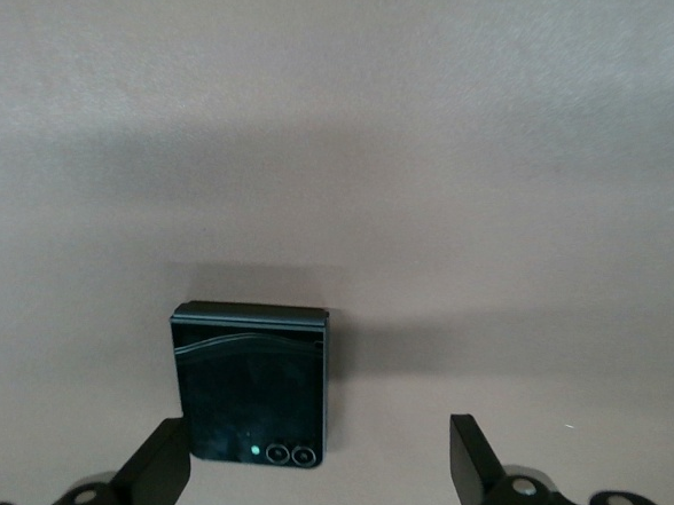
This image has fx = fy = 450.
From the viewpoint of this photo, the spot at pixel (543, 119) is 18 cm away.
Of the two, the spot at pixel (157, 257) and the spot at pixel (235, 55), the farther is the spot at pixel (157, 257).
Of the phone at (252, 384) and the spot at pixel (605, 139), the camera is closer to the spot at pixel (605, 139).
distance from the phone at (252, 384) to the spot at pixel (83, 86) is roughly 15 cm
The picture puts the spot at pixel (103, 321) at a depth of 22 cm.
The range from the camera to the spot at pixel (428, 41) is 17 cm.
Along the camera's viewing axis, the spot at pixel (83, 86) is 19 cm out.
